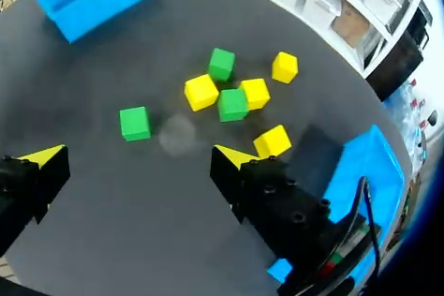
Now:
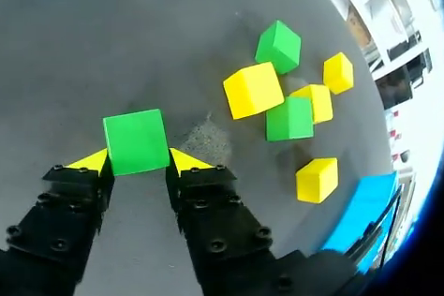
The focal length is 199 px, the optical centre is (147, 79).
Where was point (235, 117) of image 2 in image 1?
[194, 110]
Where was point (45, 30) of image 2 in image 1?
[84, 80]
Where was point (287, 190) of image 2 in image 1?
[247, 152]
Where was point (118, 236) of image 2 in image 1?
[132, 187]
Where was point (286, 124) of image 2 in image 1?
[223, 106]
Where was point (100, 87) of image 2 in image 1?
[118, 105]
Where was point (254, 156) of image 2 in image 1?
[212, 132]
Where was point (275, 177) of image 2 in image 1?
[233, 145]
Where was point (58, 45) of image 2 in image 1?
[93, 87]
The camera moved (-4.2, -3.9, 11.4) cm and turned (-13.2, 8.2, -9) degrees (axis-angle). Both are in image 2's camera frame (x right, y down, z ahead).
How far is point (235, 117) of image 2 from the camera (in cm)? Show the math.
Same point in image 1: (194, 110)
Lens distortion: too large to triangulate
Depth ≈ 12.9 cm
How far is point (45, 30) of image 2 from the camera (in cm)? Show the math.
Same point in image 1: (84, 80)
Lens distortion: too large to triangulate
Depth ≈ 14.3 cm
